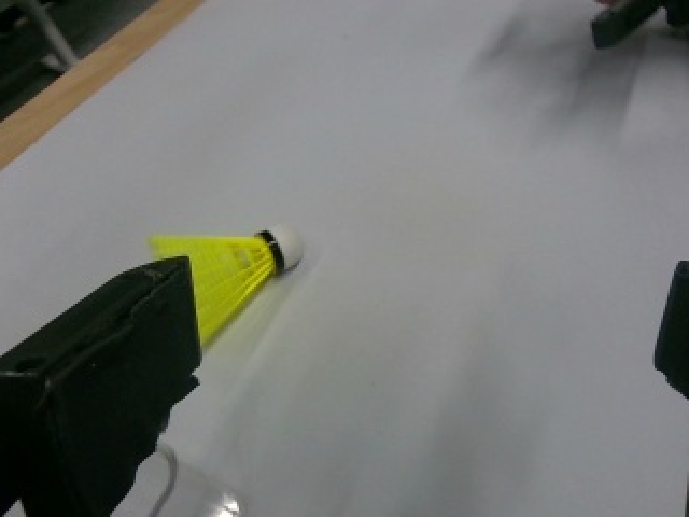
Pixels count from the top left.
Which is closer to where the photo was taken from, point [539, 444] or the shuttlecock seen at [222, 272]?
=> point [539, 444]
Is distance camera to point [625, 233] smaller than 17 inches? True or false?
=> true
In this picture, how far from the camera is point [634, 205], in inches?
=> approximately 11.2 inches
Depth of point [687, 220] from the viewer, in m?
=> approximately 0.272 metres
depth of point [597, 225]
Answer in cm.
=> approximately 28.0 centimetres
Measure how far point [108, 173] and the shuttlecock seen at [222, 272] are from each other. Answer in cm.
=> approximately 17.4 centimetres
